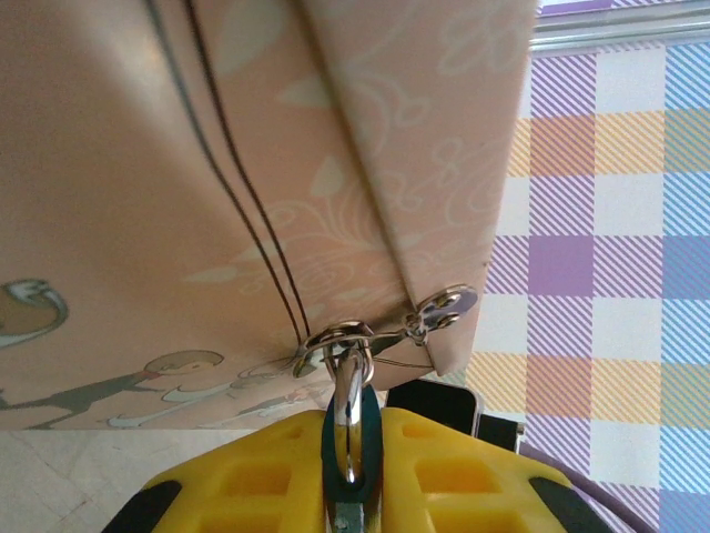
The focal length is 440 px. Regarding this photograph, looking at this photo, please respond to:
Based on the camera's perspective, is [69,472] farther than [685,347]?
No

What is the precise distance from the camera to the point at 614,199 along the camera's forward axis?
624 millimetres

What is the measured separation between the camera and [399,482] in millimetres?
62

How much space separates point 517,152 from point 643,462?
47.9cm

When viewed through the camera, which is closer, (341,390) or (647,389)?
(341,390)

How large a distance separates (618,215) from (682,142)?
13.0 centimetres

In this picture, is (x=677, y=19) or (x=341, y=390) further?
(x=677, y=19)

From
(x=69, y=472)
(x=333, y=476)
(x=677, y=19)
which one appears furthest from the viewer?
(x=677, y=19)

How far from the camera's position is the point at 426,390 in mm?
206

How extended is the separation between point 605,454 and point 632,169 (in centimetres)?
41.2

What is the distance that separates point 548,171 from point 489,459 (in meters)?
0.663

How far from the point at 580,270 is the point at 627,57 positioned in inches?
12.45

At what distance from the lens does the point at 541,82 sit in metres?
0.652

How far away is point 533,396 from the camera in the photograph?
64.4cm

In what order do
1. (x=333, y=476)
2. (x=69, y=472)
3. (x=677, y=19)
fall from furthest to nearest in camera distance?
(x=677, y=19) > (x=69, y=472) > (x=333, y=476)

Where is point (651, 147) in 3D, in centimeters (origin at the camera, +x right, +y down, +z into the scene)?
(43.2, -17.2, 61.4)

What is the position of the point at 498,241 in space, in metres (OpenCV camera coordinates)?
(0.228, -0.040, 0.660)

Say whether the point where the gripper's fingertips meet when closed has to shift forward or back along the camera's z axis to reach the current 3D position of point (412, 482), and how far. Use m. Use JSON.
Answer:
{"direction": "back", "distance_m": 0.030}

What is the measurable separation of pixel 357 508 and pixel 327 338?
1.34 inches

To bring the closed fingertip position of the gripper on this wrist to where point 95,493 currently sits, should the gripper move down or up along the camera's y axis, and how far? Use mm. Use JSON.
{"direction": "down", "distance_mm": 61}

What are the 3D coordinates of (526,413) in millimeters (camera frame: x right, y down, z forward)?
(265, 217, 645)

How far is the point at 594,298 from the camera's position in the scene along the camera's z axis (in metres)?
0.627

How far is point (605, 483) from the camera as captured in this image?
2.030ft

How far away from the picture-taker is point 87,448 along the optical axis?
17.9 centimetres

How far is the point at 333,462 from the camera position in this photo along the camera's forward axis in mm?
68

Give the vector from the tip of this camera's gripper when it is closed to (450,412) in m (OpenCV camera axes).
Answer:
(0.046, 0.031, 0.106)

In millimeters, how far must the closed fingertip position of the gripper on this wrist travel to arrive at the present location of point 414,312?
29
